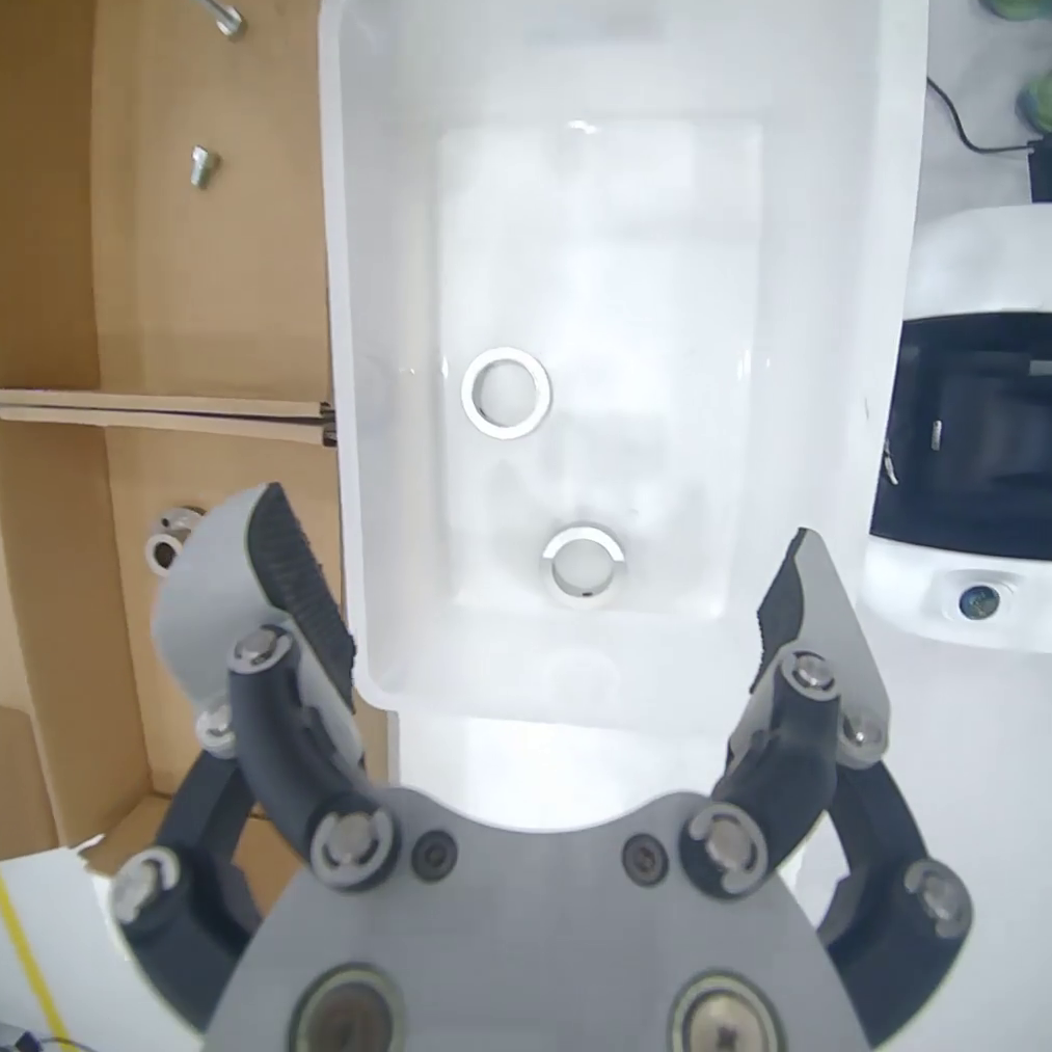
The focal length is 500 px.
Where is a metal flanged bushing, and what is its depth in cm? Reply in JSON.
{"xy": [470, 387], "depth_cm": 27.6}
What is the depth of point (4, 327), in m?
0.258
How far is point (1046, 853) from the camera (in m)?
0.994
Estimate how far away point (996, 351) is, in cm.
61.5
